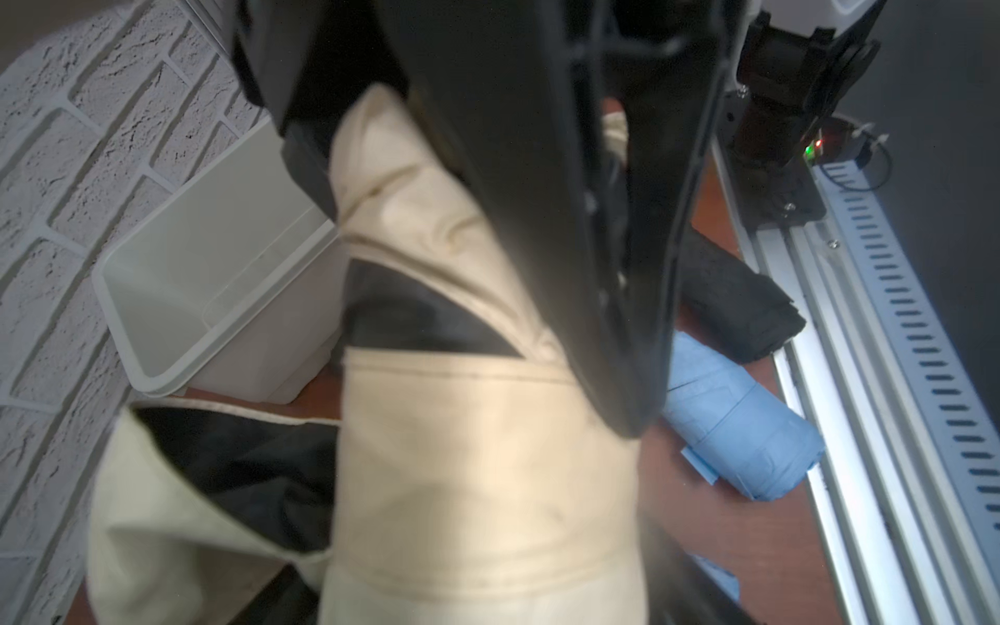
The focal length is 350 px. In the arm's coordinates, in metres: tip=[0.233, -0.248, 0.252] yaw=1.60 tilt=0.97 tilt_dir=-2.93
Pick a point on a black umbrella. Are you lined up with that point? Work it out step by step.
Black umbrella: at (741, 303)
Spot straight below the gripper: (562, 518)
Gap right in the picture ~ 0.169 m
Gap up in the picture ~ 0.153 m
Picture right, in the arm's axes = (cos(yaw), sin(yaw)) = (cos(1.60), sin(1.60)) = (-0.029, 1.000)
Picture up, in the arm's axes = (-sin(yaw), cos(yaw)) = (-1.000, -0.029)
Move = gap right * picture right + gap up * picture up = 0.169 * (-0.029, 1.000) + 0.153 * (-1.000, -0.029) = (-0.158, 0.165) m
New position = tip + move = (0.233, -0.248) + (-0.158, 0.165) = (0.075, -0.083) m
Distance to move = sqrt((-0.158)**2 + 0.165**2) = 0.228 m
Lined up (within 0.02 m)? 0.228 >= 0.02, so no
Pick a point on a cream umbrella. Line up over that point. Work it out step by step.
Cream umbrella: at (476, 486)
Spot straight below the gripper: (562, 518)
Gap right in the picture ~ 0.011 m (measured in the arm's xy plane; from this camera angle, the point appears left of the landing spot)
Gap up in the picture ~ 0.005 m
Picture right, in the arm's axes = (cos(yaw), sin(yaw)) = (cos(1.60), sin(1.60)) = (-0.029, 1.000)
Picture up, in the arm's axes = (-sin(yaw), cos(yaw)) = (-1.000, -0.029)
Move = gap right * picture right + gap up * picture up = 0.011 * (-0.029, 1.000) + 0.005 * (-1.000, -0.029) = (-0.005, 0.011) m
New position = tip + move = (0.233, -0.248) + (-0.005, 0.011) = (0.228, -0.237) m
Distance to move = sqrt((-0.005)**2 + 0.011**2) = 0.012 m
Already lined up (within 0.02 m)? 0.012 < 0.02, so yes
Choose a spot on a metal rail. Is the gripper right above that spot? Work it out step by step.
Metal rail: at (865, 379)
Spot straight below the gripper: (562, 518)
Gap right in the picture ~ 0.258 m
Gap up in the picture ~ 0.096 m
Picture right, in the arm's axes = (cos(yaw), sin(yaw)) = (cos(1.60), sin(1.60)) = (-0.029, 1.000)
Picture up, in the arm's axes = (-sin(yaw), cos(yaw)) = (-1.000, -0.029)
Move = gap right * picture right + gap up * picture up = 0.258 * (-0.029, 1.000) + 0.096 * (-1.000, -0.029) = (-0.103, 0.255) m
New position = tip + move = (0.233, -0.248) + (-0.103, 0.255) = (0.130, 0.007) m
Distance to move = sqrt((-0.103)**2 + 0.255**2) = 0.275 m
Lined up (within 0.02 m)? 0.275 >= 0.02, so no
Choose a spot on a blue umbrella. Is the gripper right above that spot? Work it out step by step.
Blue umbrella: at (741, 422)
Spot straight below the gripper: (562, 518)
Gap right in the picture ~ 0.143 m
Gap up in the picture ~ 0.060 m
Picture right, in the arm's axes = (cos(yaw), sin(yaw)) = (cos(1.60), sin(1.60)) = (-0.029, 1.000)
Picture up, in the arm's axes = (-sin(yaw), cos(yaw)) = (-1.000, -0.029)
Move = gap right * picture right + gap up * picture up = 0.143 * (-0.029, 1.000) + 0.060 * (-1.000, -0.029) = (-0.064, 0.141) m
New position = tip + move = (0.233, -0.248) + (-0.064, 0.141) = (0.169, -0.107) m
Distance to move = sqrt((-0.064)**2 + 0.141**2) = 0.155 m
Lined up (within 0.02 m)? 0.155 >= 0.02, so no
